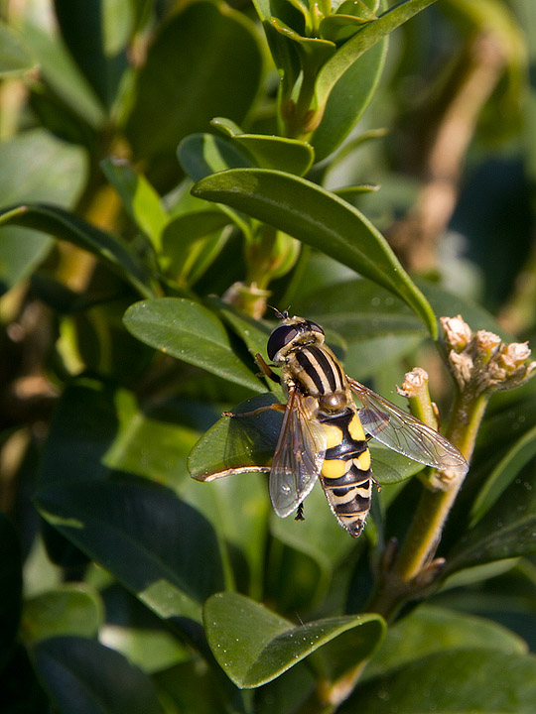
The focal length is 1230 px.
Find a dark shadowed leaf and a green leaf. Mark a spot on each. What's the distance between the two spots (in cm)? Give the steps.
Dark shadowed leaf: pixel (140, 540), depth ≈ 8.6 cm
Green leaf: pixel (317, 224), depth ≈ 7.4 cm
Gap across the image ≈ 2.4 cm
Depth gap = 8.6 − 7.4 = 1.2 cm
Distance = √(gap across the image² + depth gap²) = √(2.4² + 1.2²) = 2.7 cm
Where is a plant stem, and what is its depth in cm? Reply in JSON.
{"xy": [429, 517], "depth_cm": 7.9}
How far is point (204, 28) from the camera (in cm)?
10.0
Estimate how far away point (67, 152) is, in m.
0.102
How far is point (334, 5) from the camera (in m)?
0.076
